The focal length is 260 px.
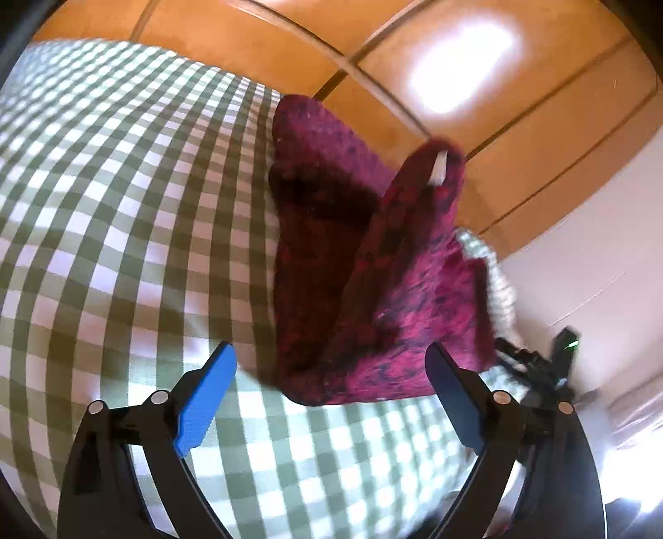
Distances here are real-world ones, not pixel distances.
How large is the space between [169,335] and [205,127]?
21.8 centimetres

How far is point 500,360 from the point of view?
379 mm

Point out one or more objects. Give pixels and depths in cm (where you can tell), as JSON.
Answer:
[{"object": "white wall", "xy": [600, 257]}, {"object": "green-and-white checked cloth", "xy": [124, 207], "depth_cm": 12.6}, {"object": "dark red patterned garment", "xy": [373, 290]}]

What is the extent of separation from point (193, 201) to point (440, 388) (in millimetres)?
200

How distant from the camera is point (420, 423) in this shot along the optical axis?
227mm

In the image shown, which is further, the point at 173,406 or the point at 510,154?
the point at 510,154

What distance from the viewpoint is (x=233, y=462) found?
0.353 ft

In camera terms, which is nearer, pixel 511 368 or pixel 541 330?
pixel 511 368

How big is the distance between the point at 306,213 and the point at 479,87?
0.543 m

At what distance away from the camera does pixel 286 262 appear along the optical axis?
198 mm

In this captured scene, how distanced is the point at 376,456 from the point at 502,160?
0.816 meters

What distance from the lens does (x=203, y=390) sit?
0.251 ft

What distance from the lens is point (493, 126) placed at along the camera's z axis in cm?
48.7

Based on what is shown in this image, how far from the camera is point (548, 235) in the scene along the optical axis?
0.942 m

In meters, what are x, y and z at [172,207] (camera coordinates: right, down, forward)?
(-0.116, -0.052, 0.155)

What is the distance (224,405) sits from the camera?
123 mm

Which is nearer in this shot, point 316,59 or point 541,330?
point 316,59

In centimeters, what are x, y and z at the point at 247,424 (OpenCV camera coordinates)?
(-4.9, 8.5, 12.6)
